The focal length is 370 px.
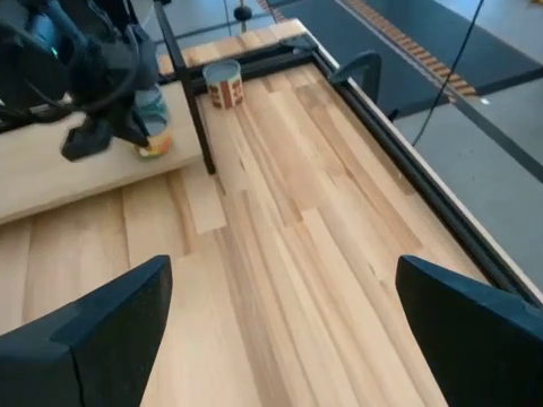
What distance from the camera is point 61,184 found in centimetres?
50.4

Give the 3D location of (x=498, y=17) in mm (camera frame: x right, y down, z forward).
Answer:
(1430, -1176, 2391)

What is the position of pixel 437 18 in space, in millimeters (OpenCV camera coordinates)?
(1076, -1204, 2447)

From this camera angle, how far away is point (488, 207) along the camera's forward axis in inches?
58.45

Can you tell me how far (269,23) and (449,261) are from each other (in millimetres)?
2545

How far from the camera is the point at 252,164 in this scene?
56.0 centimetres

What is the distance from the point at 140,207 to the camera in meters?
0.525

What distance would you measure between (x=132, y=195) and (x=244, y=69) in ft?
1.087

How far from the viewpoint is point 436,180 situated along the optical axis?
0.509 meters

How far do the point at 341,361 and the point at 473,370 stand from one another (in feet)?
1.063

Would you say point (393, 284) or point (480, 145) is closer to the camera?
point (393, 284)

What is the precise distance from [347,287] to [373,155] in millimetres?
219

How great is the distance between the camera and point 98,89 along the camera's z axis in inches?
15.30

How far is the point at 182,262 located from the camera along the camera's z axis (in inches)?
18.19

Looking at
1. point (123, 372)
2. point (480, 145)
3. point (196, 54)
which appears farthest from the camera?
point (480, 145)

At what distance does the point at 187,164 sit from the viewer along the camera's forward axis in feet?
1.874

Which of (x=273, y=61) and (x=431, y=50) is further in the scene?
(x=431, y=50)
